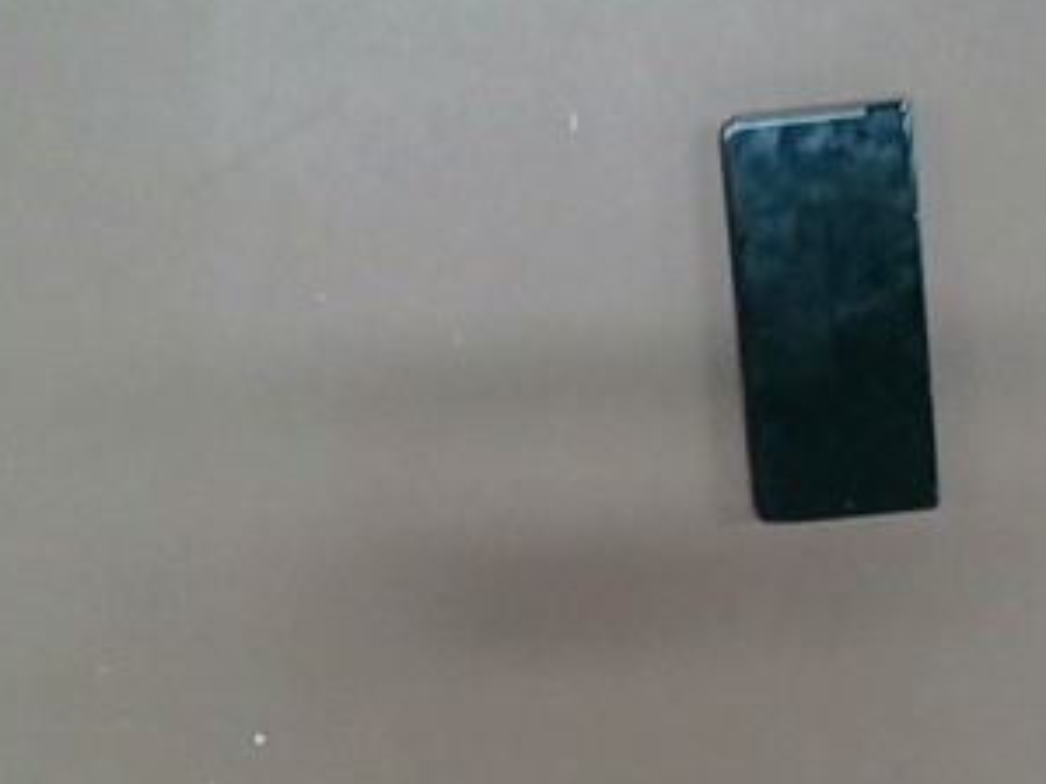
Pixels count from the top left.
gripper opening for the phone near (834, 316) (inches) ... 2.8
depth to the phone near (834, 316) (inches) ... 20.3
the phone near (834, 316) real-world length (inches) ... 6.1
